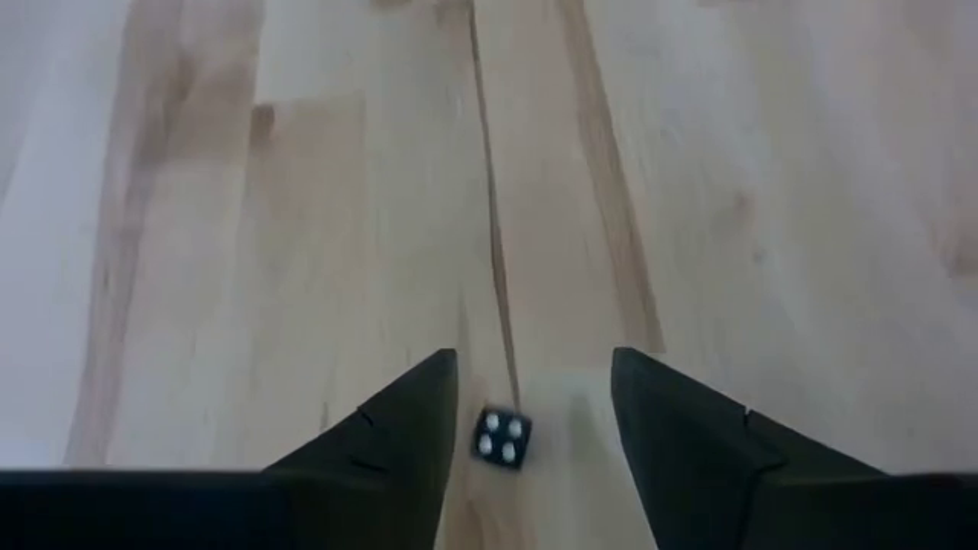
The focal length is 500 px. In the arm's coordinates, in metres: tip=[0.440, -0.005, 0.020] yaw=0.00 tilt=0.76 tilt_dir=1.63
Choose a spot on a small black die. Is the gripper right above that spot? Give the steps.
Small black die: pixel (505, 428)
Where the gripper would land: (536, 393)
Gap right in the image ≈ -0.009 m
Gap up in the image ≈ -0.010 m
Image right, in the arm's axes = (cos(yaw), sin(yaw)) = (cos(0.00), sin(0.00)) = (1.000, 0.000)
Image up, in the arm's axes = (-sin(yaw), cos(yaw)) = (0.000, 1.000)
Move = gap right × image right + gap up × image up = -0.009 × (1.000, 0.000) + (-0.010) × (0.000, 1.000) = (-0.009, -0.010) m
New position = tip + move = (0.440, -0.005) + (-0.009, -0.010) = (0.431, -0.015) m
Distance to move = √((-0.009)² + (-0.010)²) = 0.013 m
Lined up (within 0.02 m)? 0.013 < 0.02, so yes
